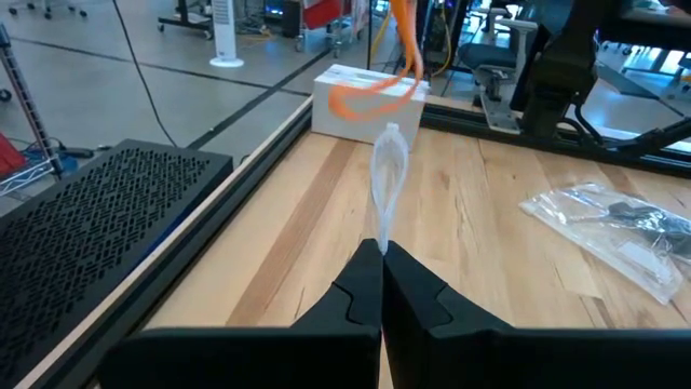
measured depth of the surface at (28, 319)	39.3 cm
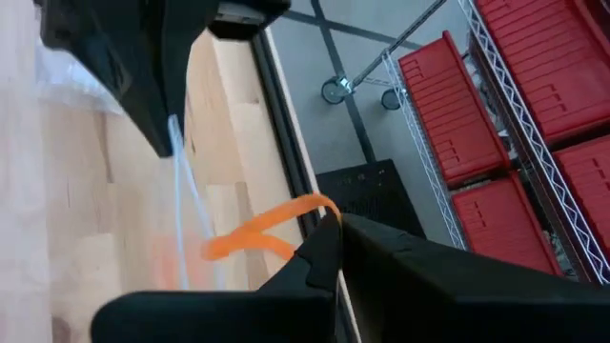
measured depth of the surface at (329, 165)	135.7 cm
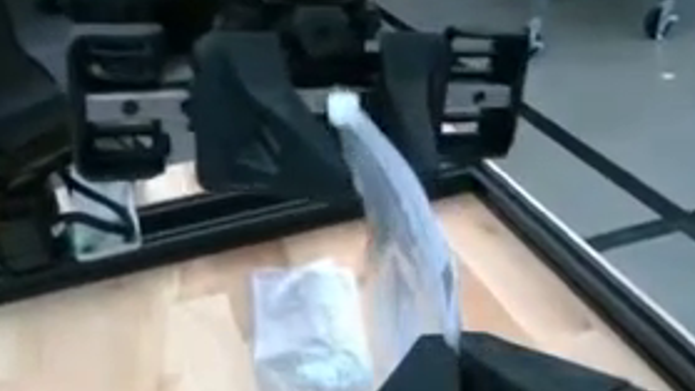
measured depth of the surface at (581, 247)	57.3 cm
